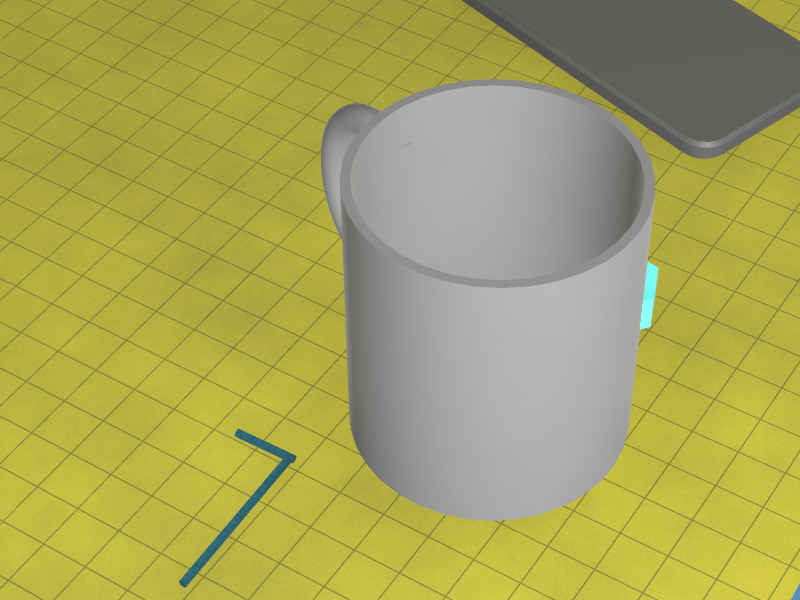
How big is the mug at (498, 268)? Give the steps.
Actual span ≈ 13.2 cm
Endpoints: (477, 80), (526, 516)
Span in the image = sqrt((526 - 477)^2 + (516 - 80)^2) = 439 px
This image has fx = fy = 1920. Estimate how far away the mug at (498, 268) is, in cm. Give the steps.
Depth = focal length * actual span / span in the image = 1920 * 13.2 / 439 = 57.7 cm
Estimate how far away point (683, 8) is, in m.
0.749
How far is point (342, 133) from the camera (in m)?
0.594
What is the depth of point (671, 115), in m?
0.703
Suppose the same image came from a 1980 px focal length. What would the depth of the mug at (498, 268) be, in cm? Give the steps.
Depth = focal length * actual span / span in the image = 1980 * 13.2 / 439 = 59.5 cm
